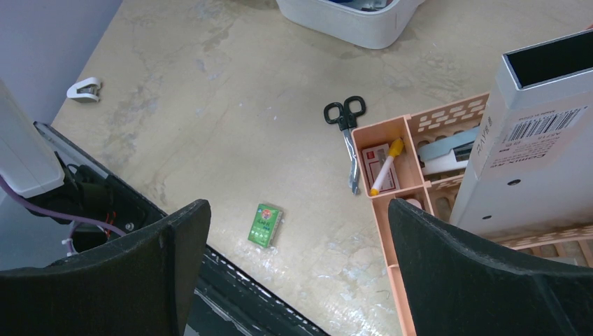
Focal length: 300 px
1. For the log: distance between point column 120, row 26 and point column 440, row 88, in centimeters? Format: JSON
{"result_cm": 66.0}
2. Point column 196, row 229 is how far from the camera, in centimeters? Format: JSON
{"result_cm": 13.1}
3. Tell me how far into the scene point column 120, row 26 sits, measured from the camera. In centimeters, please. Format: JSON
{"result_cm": 65.1}
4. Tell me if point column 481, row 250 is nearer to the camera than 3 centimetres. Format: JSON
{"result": false}
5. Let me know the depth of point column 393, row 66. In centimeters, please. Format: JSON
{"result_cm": 45.4}
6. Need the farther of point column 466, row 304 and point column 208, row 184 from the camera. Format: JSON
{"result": "point column 208, row 184"}
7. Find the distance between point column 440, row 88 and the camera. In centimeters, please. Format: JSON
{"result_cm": 42.7}
